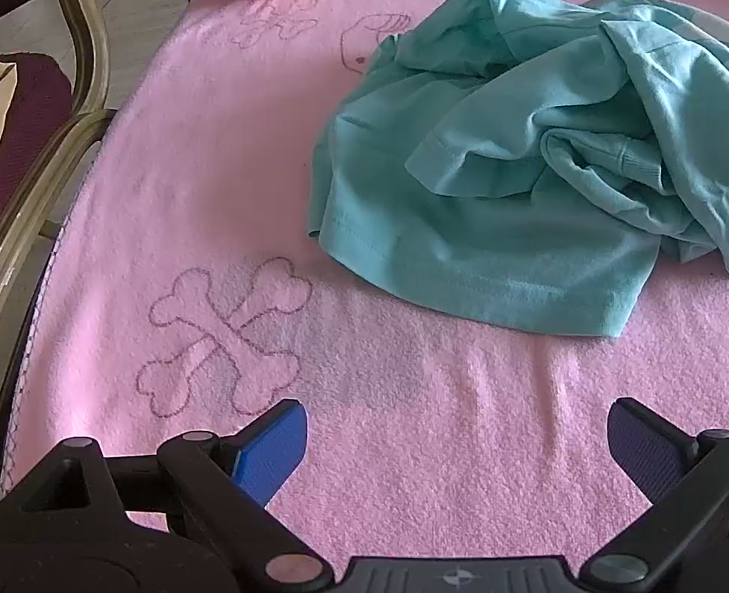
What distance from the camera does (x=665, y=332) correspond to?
20.2 centimetres

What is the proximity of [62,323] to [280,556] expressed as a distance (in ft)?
0.81

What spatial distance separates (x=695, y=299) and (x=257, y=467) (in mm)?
192

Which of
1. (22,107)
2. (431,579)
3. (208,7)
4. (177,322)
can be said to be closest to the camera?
(431,579)

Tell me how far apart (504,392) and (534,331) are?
2.9 centimetres

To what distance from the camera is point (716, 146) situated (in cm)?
18.2

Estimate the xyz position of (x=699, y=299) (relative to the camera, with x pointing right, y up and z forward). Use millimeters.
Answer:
(142, -3, 206)

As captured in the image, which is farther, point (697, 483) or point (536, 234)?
point (536, 234)

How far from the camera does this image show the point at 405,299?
23.2 cm

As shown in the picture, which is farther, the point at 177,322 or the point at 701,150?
the point at 177,322

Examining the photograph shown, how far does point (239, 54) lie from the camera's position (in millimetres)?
362

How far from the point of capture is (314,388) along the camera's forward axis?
0.729ft

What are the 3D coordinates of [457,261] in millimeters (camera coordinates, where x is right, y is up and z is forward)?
(39, 15, 233)

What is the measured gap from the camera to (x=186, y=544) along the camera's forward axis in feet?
0.22

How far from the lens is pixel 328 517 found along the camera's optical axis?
194 mm

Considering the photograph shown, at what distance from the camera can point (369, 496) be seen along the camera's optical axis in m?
0.20

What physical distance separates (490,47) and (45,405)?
0.29 m

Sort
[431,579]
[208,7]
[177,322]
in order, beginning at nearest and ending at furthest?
[431,579] < [177,322] < [208,7]

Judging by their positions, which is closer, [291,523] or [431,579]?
[431,579]

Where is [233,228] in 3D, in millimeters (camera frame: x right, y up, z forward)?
(-67, 34, 275)

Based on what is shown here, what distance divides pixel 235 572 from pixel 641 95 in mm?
213

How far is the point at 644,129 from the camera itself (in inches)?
7.90

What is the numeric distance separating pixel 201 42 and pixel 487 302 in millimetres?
310
